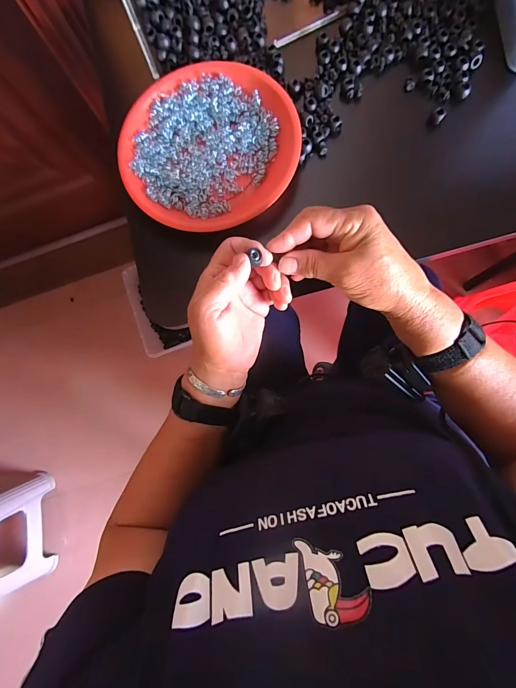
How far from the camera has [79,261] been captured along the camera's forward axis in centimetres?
138.5

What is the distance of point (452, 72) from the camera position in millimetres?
354

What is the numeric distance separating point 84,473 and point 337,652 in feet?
4.776

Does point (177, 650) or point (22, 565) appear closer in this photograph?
point (177, 650)

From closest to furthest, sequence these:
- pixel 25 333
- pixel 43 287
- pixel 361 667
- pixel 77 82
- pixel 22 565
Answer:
pixel 361 667, pixel 77 82, pixel 22 565, pixel 25 333, pixel 43 287

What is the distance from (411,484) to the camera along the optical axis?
20.7cm

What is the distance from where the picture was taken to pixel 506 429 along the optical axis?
0.283m

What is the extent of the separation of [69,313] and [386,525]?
129.6 centimetres

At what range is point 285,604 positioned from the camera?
0.175 metres

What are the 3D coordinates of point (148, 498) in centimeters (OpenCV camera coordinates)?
(-10.5, 14.8, 31.2)

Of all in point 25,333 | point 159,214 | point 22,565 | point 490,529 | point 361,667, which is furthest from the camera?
point 25,333

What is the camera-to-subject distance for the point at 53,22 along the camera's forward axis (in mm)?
461

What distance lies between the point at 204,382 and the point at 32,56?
82.3 centimetres

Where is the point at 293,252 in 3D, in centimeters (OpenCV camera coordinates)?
(3.1, -7.8, 27.8)

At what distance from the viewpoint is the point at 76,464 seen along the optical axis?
1312 millimetres

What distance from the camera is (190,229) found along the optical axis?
13.65 inches

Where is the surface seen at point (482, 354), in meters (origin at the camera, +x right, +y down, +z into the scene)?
(0.191, 0.009, 0.278)

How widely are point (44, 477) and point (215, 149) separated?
1179mm

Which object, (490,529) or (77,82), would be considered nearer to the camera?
(490,529)

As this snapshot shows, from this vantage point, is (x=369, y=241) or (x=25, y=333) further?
(x=25, y=333)

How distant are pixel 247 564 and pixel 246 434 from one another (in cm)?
11.5

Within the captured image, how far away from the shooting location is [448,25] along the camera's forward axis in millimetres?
361

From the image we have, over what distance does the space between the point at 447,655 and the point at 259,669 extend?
0.085 metres
